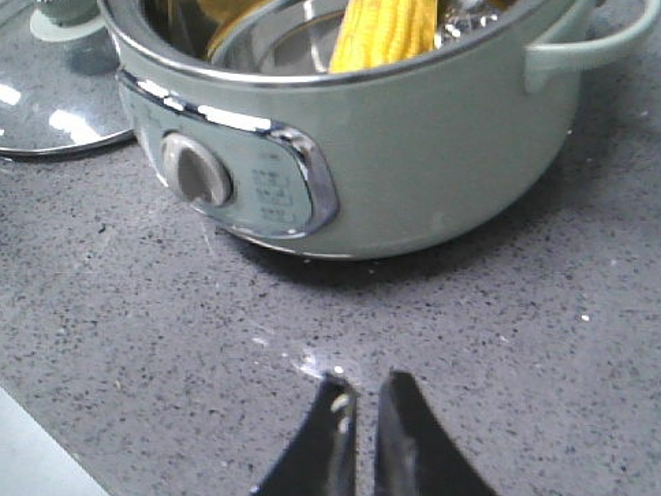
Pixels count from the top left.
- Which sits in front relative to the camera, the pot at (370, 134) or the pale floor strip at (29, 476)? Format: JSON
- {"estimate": "pot"}
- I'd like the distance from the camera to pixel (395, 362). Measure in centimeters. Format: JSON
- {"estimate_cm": 32.2}
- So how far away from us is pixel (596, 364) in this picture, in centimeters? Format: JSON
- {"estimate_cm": 30.5}
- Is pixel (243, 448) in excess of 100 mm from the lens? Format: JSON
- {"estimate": true}
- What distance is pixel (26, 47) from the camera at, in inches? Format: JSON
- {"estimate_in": 21.0}
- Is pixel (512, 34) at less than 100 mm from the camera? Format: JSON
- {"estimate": false}
